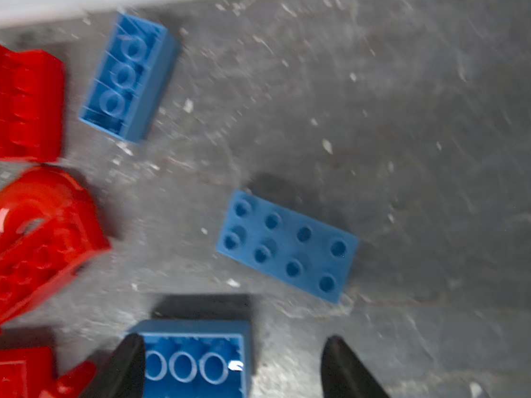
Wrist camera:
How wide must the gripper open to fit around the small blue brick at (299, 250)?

about 3.1 centimeters

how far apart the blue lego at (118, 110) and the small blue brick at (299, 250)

about 12.2 centimeters

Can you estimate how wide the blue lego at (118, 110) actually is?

about 3.7 centimeters

